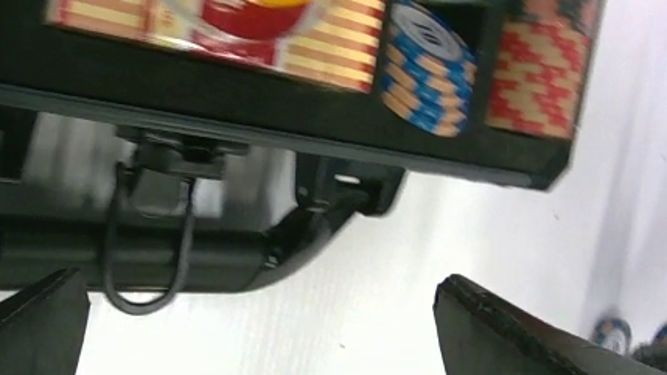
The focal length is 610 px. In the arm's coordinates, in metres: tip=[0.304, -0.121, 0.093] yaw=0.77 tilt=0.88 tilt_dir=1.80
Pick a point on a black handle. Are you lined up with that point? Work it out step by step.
Black handle: pixel (139, 249)
Spot straight below the gripper: (169, 251)
Gap right in the image ≈ -0.011 m
Gap up in the image ≈ 0.002 m
Image right, in the arm's axes = (cos(yaw), sin(yaw)) = (cos(0.77), sin(0.77)) = (0.718, 0.696)
Image up, in the arm's axes = (-sin(yaw), cos(yaw)) = (-0.696, 0.718)
Move = gap right · image right + gap up · image up = -0.011 · (0.718, 0.696) + 0.002 · (-0.696, 0.718) = (-0.009, -0.006) m
Target = tip + move = (0.304, -0.121) + (-0.009, -0.006) = (0.295, -0.127) m
Distance to move = √((-0.009)² + (-0.006)²) = 0.011 m
Lined up (within 0.02 m)? 0.011 < 0.02, so yes
